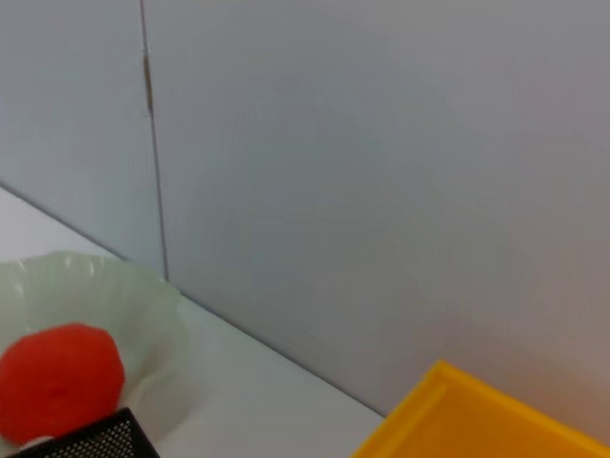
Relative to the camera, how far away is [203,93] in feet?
1.472

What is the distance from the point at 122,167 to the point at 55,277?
11.2 centimetres

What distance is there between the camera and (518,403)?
0.299 m

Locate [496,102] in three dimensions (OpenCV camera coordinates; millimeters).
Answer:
(98, -65, 315)

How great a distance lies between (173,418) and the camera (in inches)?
17.34

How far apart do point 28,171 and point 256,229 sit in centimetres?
35.1

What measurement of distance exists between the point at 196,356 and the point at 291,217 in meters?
0.149

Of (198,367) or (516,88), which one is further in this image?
(198,367)

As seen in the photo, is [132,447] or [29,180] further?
[29,180]

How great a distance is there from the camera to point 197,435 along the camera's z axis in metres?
0.428

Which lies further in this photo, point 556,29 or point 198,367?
point 198,367

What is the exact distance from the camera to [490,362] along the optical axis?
373mm

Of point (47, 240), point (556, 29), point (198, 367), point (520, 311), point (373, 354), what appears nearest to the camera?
point (556, 29)

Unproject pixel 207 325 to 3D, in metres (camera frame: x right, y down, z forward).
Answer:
(-0.084, 0.084, 0.533)

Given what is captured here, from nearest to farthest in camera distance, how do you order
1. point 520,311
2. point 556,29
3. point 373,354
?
point 556,29 < point 520,311 < point 373,354

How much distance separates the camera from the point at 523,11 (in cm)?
29.2

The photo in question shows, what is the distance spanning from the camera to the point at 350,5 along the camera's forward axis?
348mm

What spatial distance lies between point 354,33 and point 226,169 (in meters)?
0.156

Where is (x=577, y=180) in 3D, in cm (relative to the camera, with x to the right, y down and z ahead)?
(13.5, -2.4, 30.4)

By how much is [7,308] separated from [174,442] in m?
0.183

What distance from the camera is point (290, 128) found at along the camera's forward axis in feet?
1.337

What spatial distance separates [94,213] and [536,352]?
17.45 inches

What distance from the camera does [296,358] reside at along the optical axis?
19.44 inches
